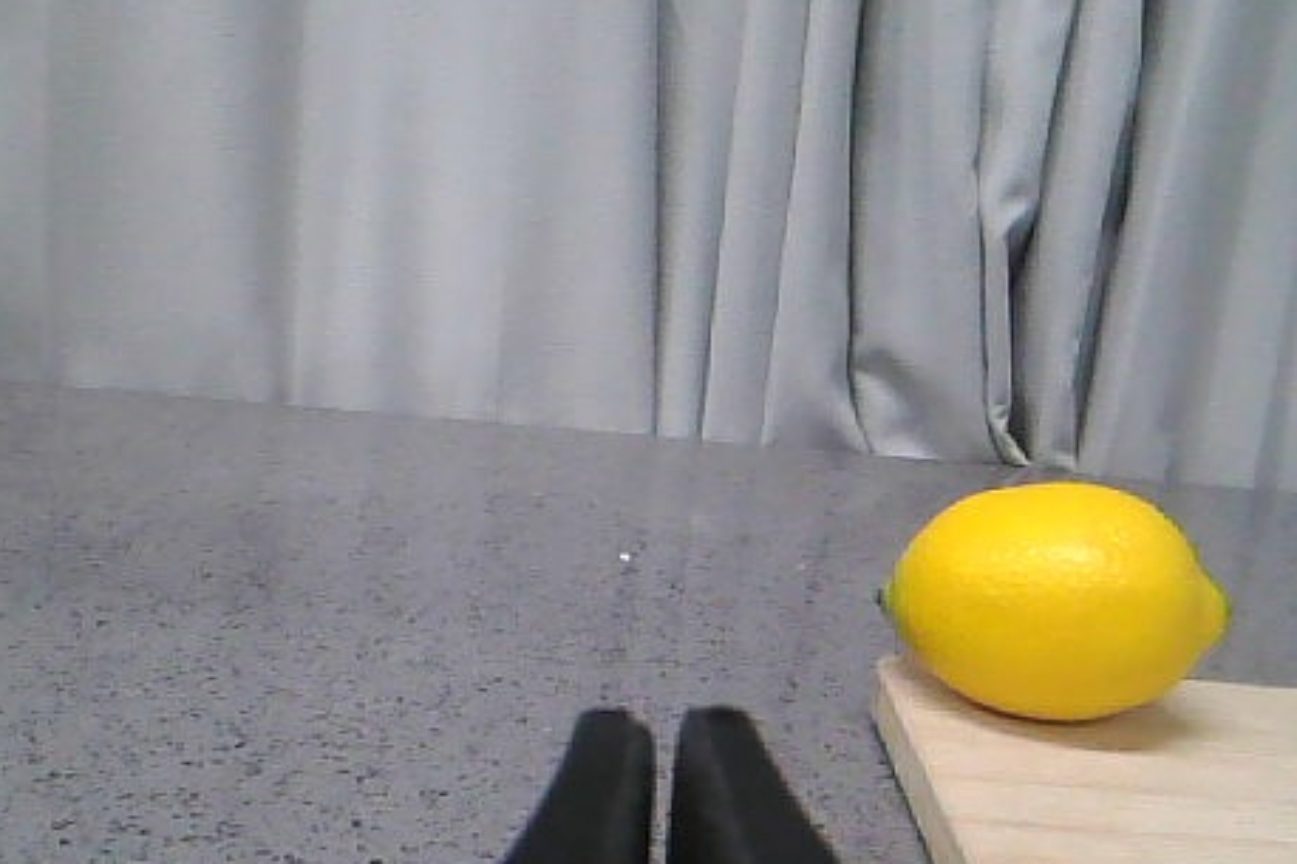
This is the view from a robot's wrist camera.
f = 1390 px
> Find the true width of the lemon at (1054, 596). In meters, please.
0.075 meters
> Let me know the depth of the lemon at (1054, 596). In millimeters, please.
372 millimeters
